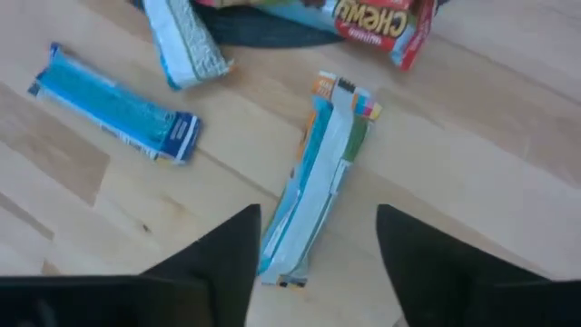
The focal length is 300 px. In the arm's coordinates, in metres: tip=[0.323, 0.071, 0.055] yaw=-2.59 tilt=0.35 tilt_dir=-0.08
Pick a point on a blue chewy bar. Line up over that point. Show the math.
Blue chewy bar: at (158, 130)
Going straight down, the gripper lands at: (337, 187)
Error right in the image ≈ -0.113 m
Error up in the image ≈ 0.028 m
Image right, in the arm's axes = (cos(yaw), sin(yaw)) = (cos(-2.59), sin(-2.59)) = (-0.852, -0.524)
Image up, in the arm's axes = (-sin(yaw), cos(yaw)) = (0.524, -0.852)
Move = error right × image right + error up × image up = -0.113 × (-0.852, -0.524) + 0.028 × (0.524, -0.852) = (0.111, 0.035) m
Target = tip + move = (0.323, 0.071) + (0.111, 0.035) = (0.434, 0.106) m
Distance to move = √(0.111² + 0.035²) = 0.116 m
Lined up already (within 0.02 m)? 0.116 ≥ 0.02, so no
